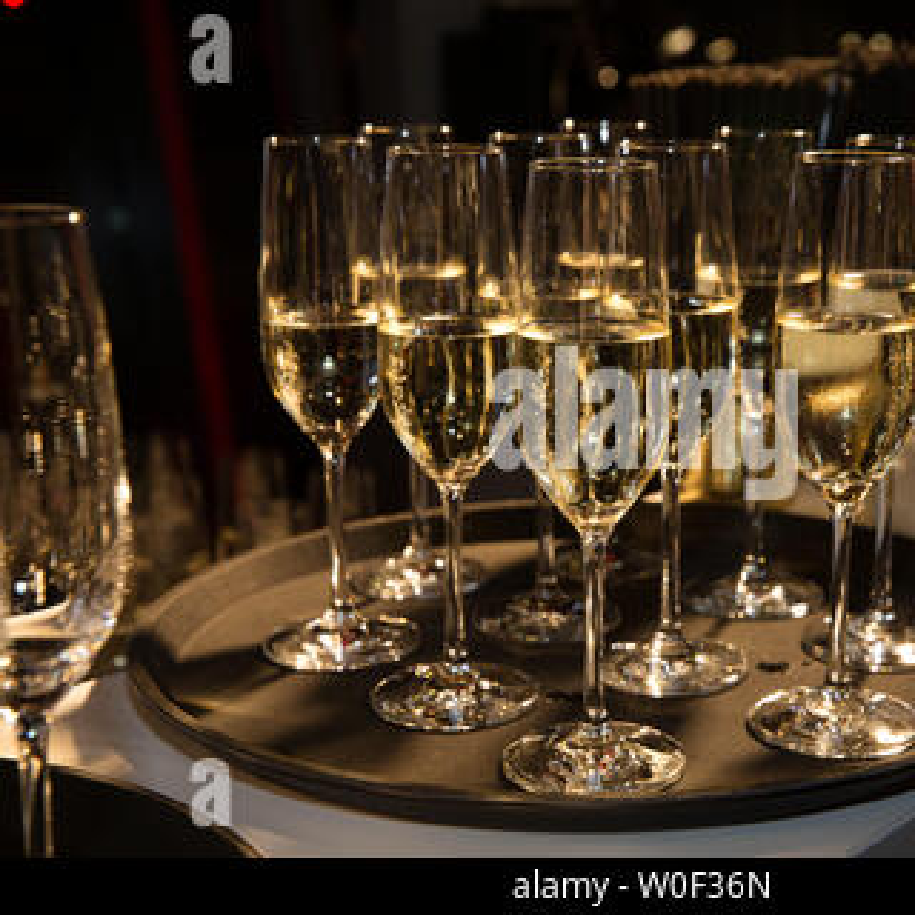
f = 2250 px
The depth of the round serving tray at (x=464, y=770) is 32.4 in.
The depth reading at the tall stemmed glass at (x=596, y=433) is 31.4 in.
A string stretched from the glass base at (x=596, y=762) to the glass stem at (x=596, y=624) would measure 2.0 in.
